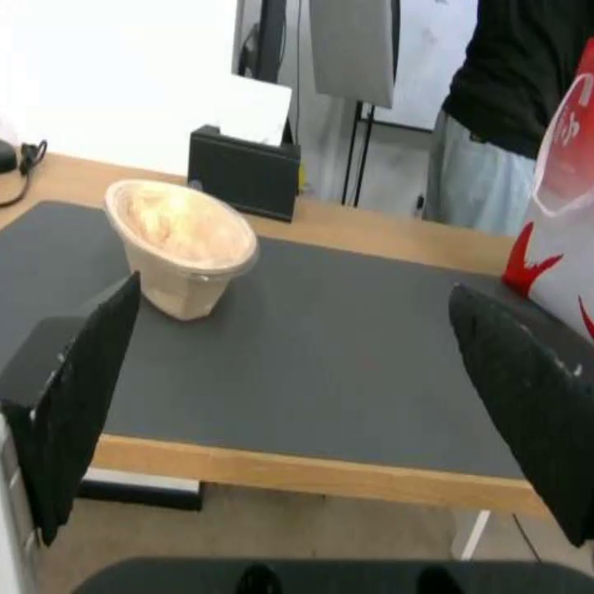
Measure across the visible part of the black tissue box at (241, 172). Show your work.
Actual size ~ 19.6 cm
Edges: (189, 160), (297, 185)
Size in pixels = sqrt((297 - 189)**2 + (185 - 160)**2) = 111 px
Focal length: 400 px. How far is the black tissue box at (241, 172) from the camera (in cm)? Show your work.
Distance from the camera = focal length * actual size / size in pixels = 400 * 19.6 / 111 = 70.6 cm
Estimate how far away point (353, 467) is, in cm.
31.3
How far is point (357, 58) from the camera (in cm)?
191.2
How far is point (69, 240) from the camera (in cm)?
50.4
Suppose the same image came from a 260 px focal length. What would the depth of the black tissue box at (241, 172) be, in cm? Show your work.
Distance from the camera = focal length * actual size / size in pixels = 260 * 19.6 / 111 = 45.9 cm
